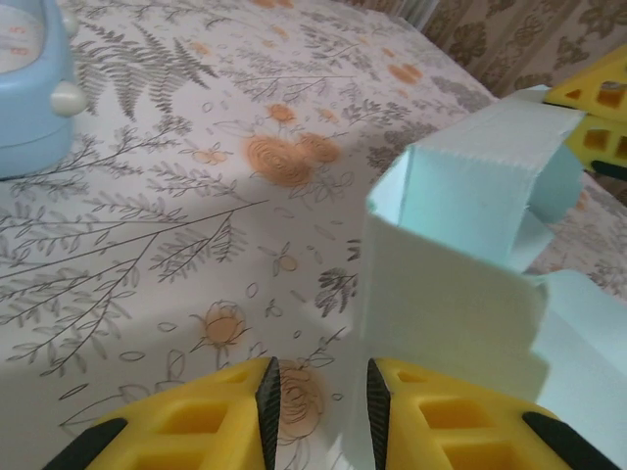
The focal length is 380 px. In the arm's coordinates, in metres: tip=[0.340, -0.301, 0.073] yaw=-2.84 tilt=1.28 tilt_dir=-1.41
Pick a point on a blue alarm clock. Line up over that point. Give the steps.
Blue alarm clock: pixel (40, 95)
Spot straight below the gripper: (255, 443)
Offset right in the picture ≈ -0.101 m
Offset up in the picture ≈ 0.083 m
Picture right, in the arm's axes = (cos(yaw), sin(yaw)) = (cos(-2.84), sin(-2.84)) = (-0.955, -0.297)
Picture up, in the arm's axes = (-sin(yaw), cos(yaw)) = (0.297, -0.955)
Move = offset right * picture right + offset up * picture up = -0.101 * (-0.955, -0.297) + 0.083 * (0.297, -0.955) = (0.121, -0.049) m
New position = tip + move = (0.340, -0.301) + (0.121, -0.049) = (0.461, -0.350) m
Length of the move = sqrt(0.121^2 + (-0.049)^2) = 0.131 m
Lined up already (within 0.02 m)? 0.131 >= 0.02, so no
